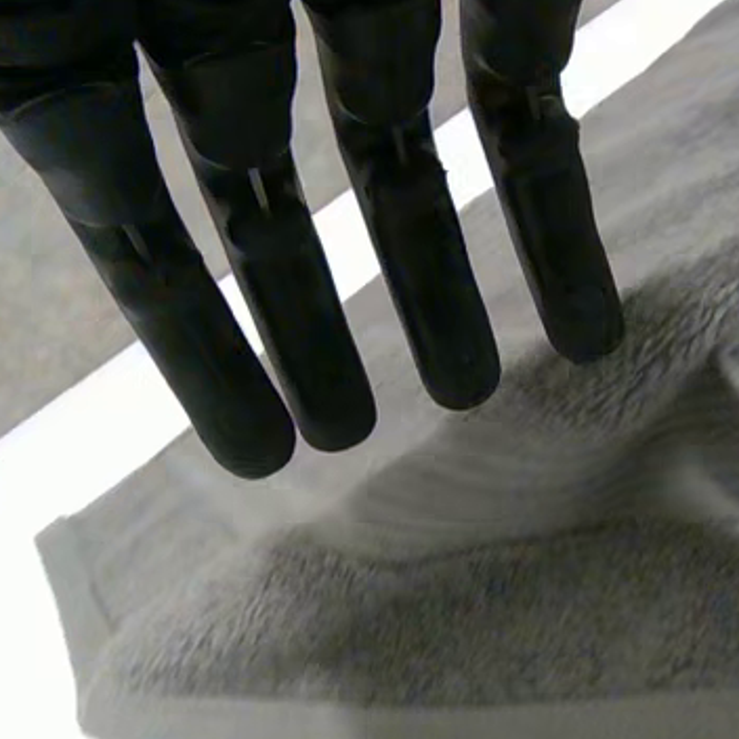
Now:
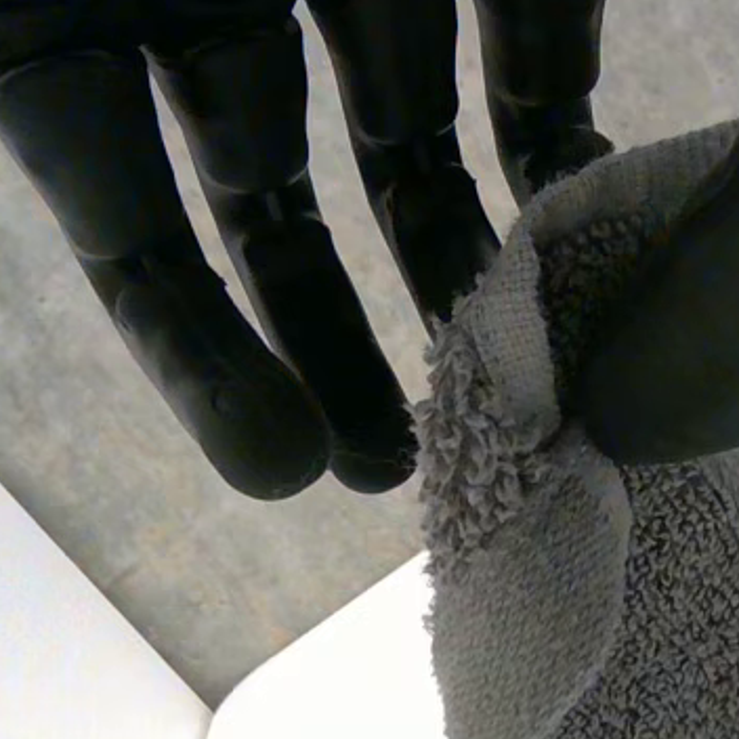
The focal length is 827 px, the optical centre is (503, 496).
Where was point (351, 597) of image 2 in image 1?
[12, 426]
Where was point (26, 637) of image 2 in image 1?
out of view
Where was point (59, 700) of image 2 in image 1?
out of view
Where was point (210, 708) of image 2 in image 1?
out of view
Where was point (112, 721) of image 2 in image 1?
out of view
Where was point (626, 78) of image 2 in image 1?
out of view
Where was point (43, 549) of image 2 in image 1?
out of view
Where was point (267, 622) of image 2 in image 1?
out of view
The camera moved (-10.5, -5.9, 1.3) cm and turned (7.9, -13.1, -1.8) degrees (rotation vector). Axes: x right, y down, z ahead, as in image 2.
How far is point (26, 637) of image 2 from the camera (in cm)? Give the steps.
Same point in image 1: out of view, so can't triangulate
Depth by eye ~ 55.4 cm
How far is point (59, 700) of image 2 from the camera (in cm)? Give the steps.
Same point in image 1: out of view, so can't triangulate
Depth by eye ~ 54.4 cm
